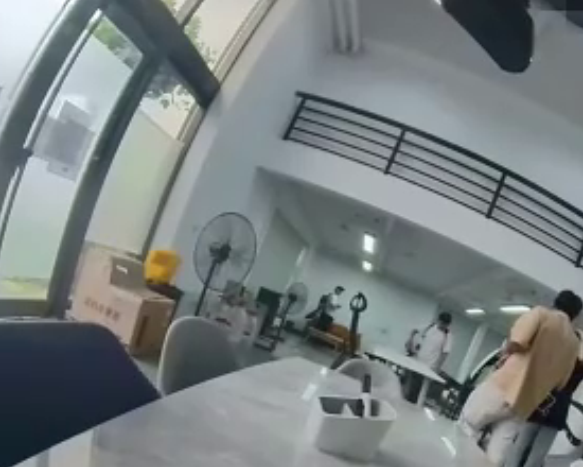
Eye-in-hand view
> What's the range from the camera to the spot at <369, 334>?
6.120m
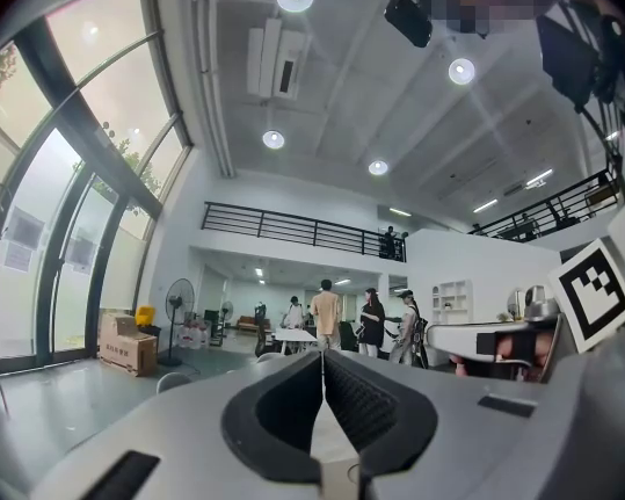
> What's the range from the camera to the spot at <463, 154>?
3.878m
